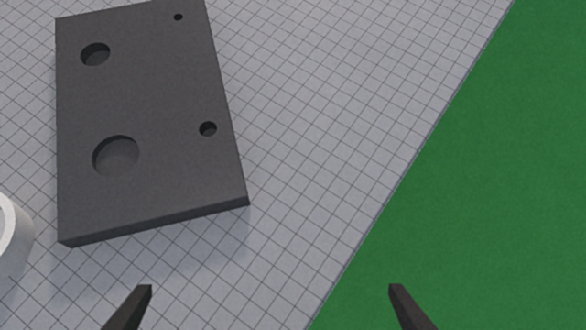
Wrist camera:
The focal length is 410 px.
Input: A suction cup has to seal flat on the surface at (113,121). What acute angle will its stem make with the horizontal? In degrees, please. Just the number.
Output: 90
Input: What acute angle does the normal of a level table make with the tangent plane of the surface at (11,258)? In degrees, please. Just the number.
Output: 7
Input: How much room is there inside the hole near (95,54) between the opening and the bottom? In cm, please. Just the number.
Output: 0.8
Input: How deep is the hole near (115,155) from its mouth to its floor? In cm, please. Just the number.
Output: 0.5
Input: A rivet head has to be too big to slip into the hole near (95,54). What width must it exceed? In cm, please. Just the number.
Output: 1.9
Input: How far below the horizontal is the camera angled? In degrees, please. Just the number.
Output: 65
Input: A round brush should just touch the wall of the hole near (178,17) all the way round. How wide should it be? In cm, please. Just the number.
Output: 0.6
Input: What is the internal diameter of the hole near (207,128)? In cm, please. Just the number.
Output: 1.0
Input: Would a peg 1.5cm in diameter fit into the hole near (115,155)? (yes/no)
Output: Yes
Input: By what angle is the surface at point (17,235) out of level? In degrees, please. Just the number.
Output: 86
